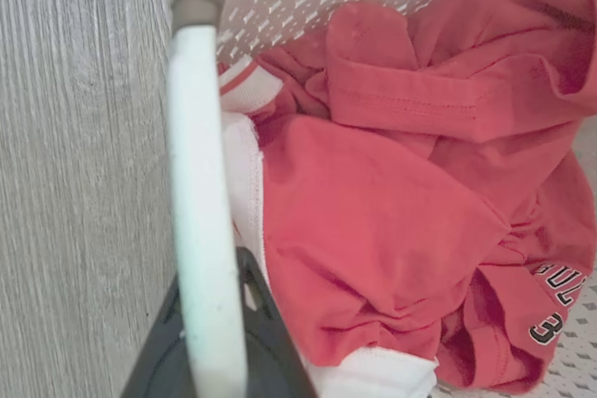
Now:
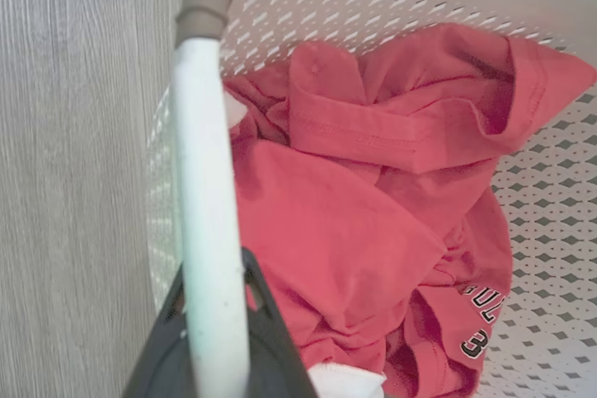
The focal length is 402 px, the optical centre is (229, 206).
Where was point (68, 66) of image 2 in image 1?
[133, 128]
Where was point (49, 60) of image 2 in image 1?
[101, 122]
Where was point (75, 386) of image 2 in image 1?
out of view
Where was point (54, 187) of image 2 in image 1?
[120, 338]
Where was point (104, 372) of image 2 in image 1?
out of view
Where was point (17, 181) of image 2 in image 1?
[59, 336]
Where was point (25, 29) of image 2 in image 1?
[58, 72]
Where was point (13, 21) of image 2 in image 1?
[38, 59]
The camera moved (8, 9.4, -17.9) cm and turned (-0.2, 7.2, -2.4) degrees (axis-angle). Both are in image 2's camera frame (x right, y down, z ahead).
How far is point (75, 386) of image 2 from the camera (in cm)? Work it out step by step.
Match in image 1: out of view, so can't triangulate
Estimated depth ≈ 41.9 cm
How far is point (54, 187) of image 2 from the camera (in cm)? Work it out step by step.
Match in image 1: (120, 338)
Lens distortion: small
With the camera's turn undone = (120, 338) rotated by (0.2, -7.2, 2.4) degrees = (58, 336)
Shift in y = 336 - 187 = 149 px
Pixels from centre = 336 - 206 = 130 px
Depth = (focal length · move down - pixels from centre · move ahead) / shift = (402 · 9.4 - 130 · (-17.9)) / 149 = (3778.8 - (-2327)) / 149 = 6105.8 / 149 = 41.0 cm
